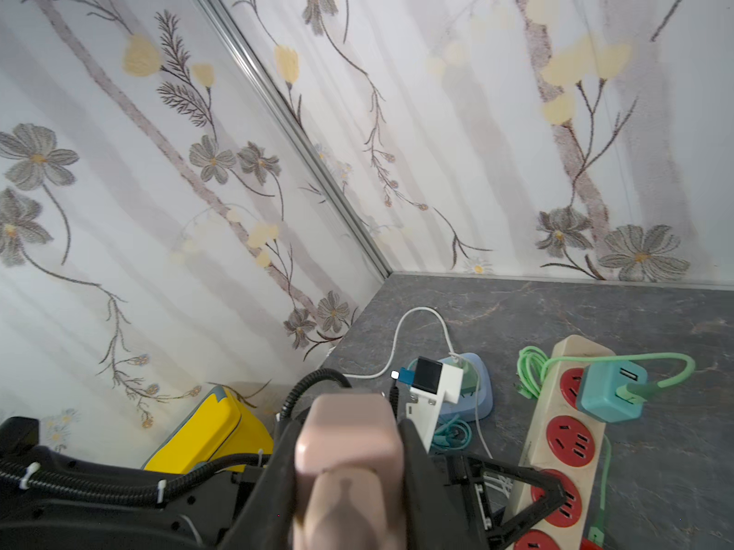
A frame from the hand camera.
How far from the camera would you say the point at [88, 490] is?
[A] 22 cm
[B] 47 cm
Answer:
A
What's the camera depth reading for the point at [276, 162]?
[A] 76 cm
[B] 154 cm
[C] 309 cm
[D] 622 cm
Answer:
A
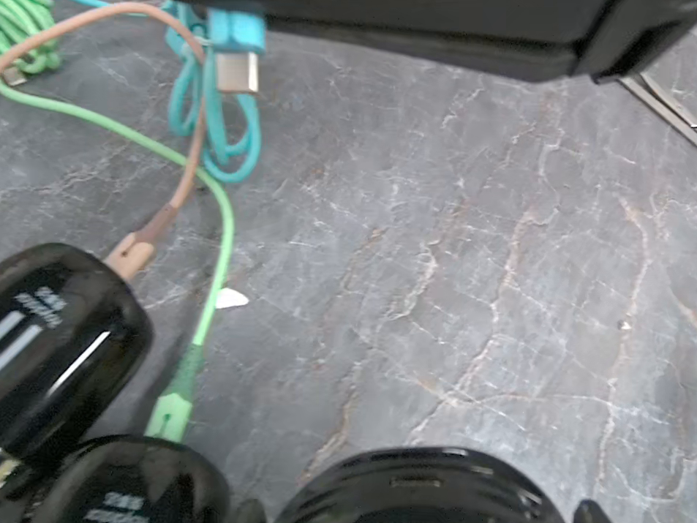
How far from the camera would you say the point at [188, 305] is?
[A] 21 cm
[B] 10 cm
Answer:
A
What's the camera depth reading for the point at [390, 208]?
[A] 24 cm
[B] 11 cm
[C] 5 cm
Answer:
A
